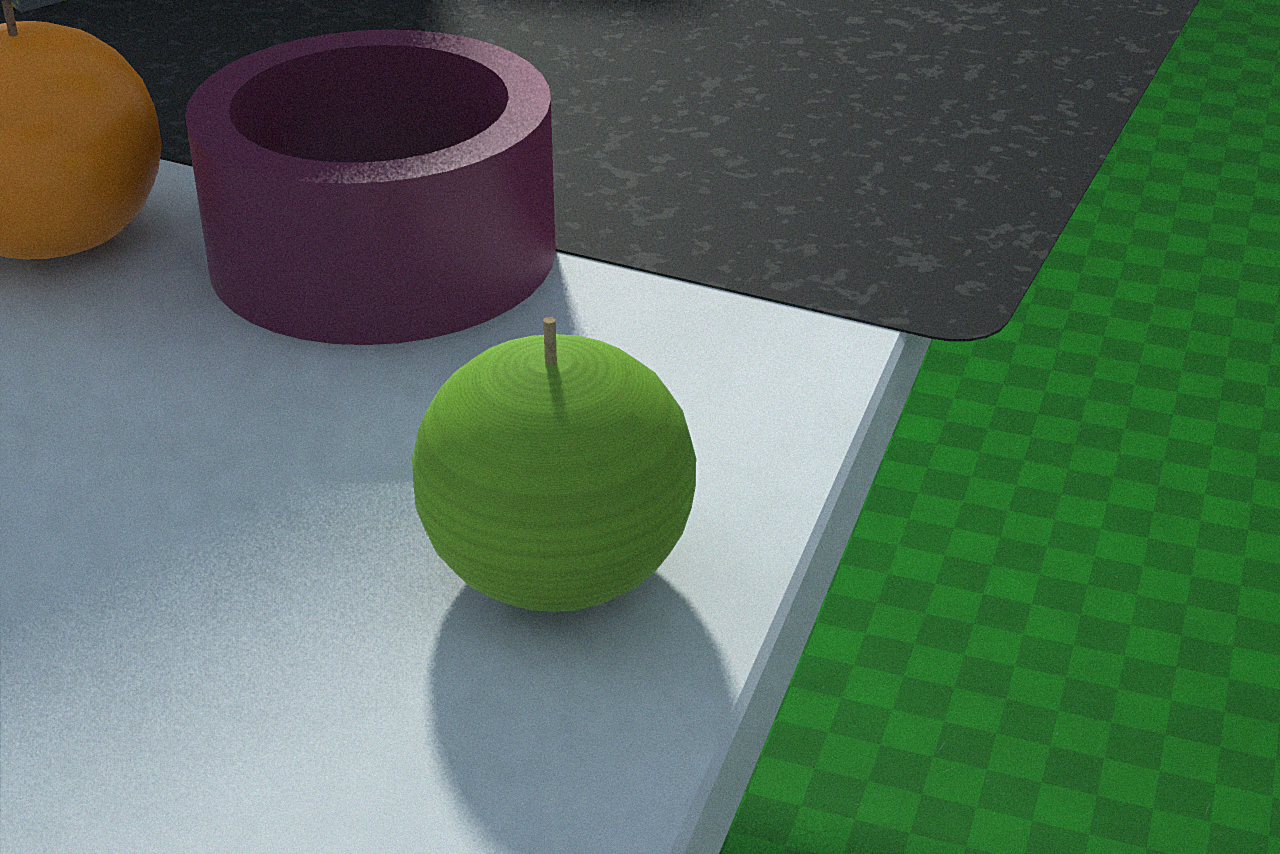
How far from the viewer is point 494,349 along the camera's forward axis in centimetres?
39.9

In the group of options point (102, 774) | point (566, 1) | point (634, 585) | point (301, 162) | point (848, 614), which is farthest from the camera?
point (848, 614)

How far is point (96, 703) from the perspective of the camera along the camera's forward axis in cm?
38.5

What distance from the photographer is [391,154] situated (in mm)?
563

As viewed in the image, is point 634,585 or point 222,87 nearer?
point 634,585

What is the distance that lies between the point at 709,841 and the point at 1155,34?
1.340 ft

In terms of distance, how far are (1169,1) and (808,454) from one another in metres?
0.330

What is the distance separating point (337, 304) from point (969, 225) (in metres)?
0.189

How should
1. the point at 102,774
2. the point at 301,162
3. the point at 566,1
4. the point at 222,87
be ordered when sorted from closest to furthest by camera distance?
the point at 102,774, the point at 301,162, the point at 222,87, the point at 566,1

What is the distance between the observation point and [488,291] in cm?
50.4

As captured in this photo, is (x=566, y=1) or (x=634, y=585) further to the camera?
(x=566, y=1)

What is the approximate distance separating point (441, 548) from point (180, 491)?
87mm

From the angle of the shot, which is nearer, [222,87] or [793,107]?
[222,87]

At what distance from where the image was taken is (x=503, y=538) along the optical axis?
1.240 ft

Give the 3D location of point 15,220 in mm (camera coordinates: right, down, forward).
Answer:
(-169, -56, 507)

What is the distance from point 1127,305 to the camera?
2.111 m

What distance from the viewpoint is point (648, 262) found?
0.535 metres

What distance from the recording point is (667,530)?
0.390 m

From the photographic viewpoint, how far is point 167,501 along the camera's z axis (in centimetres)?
44.3

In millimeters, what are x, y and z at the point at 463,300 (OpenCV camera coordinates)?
(-47, -34, 500)

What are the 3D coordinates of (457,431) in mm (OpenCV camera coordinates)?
(-37, 1, 382)

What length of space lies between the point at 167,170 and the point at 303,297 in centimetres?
11.9

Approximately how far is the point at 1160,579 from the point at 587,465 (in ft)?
4.678
